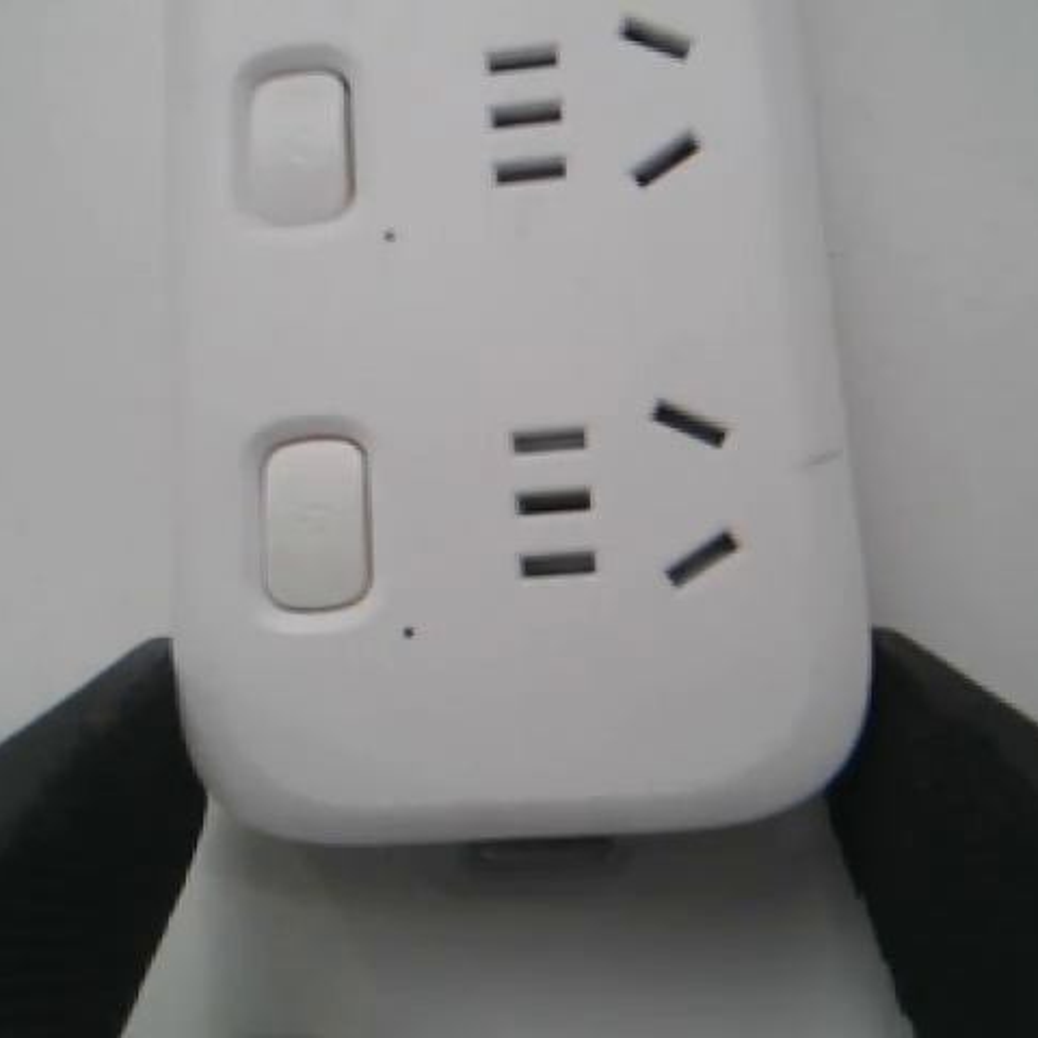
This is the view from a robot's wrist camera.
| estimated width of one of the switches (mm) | 11 |
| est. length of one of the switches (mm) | 17 |
